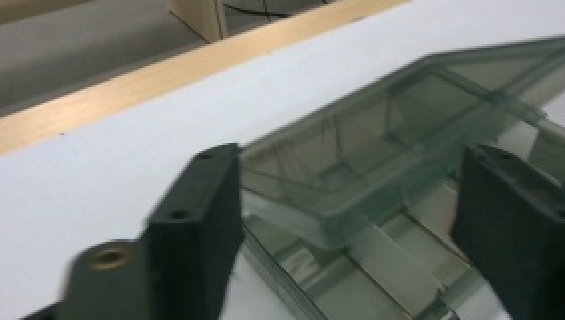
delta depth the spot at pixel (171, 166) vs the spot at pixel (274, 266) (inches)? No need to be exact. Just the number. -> 5
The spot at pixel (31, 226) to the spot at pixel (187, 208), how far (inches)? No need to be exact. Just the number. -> 12
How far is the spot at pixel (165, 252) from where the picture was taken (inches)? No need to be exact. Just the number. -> 3
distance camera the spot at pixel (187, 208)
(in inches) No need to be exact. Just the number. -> 3
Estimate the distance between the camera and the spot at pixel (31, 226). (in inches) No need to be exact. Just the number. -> 13
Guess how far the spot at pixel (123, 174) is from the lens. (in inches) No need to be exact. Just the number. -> 14
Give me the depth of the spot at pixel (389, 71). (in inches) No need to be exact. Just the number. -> 16
